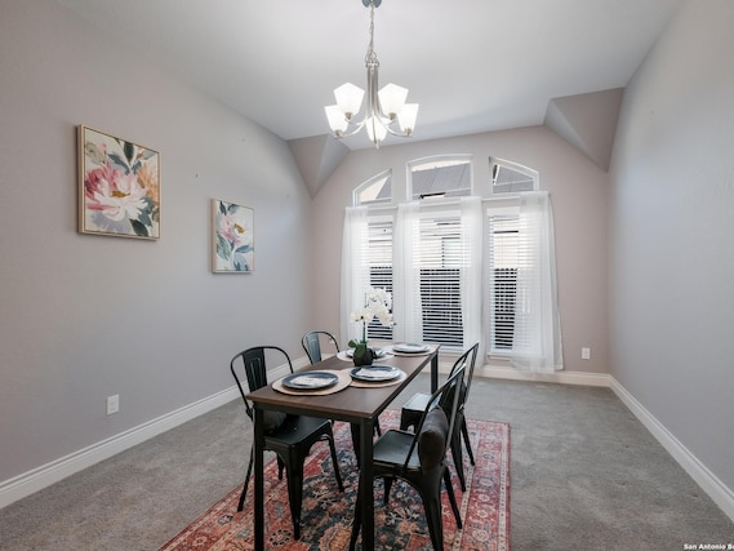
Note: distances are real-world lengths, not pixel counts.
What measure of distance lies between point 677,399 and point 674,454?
1.22ft

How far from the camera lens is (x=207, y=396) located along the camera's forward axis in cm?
348

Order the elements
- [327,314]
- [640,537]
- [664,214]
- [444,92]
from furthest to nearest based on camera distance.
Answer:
[327,314]
[444,92]
[664,214]
[640,537]

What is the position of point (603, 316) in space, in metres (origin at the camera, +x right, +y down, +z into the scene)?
(2.62, 0.46, 3.93)

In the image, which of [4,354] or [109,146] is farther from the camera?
[109,146]

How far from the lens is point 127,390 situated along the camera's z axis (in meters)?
2.78

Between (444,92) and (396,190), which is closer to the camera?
(444,92)

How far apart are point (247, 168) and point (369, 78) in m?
2.11

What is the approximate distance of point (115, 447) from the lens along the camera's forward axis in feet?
8.72

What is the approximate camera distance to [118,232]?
8.82 ft

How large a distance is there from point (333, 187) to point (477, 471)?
392cm

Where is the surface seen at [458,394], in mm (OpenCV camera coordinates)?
(428, 551, 1677)

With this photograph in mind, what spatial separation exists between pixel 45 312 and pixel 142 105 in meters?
1.68

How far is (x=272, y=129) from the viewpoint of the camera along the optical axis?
4344mm

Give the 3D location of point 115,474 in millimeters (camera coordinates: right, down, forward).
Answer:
(-1594, 1263, 2388)

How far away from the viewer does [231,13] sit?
2.42m

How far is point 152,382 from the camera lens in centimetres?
298

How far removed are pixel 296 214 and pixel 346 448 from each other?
3.12 metres

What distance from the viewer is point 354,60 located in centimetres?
291

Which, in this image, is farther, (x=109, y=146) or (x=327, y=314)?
(x=327, y=314)

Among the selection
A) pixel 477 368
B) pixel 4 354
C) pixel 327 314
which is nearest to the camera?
pixel 4 354

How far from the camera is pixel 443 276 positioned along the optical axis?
4.63 meters

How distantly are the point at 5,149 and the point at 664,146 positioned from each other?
4.18m
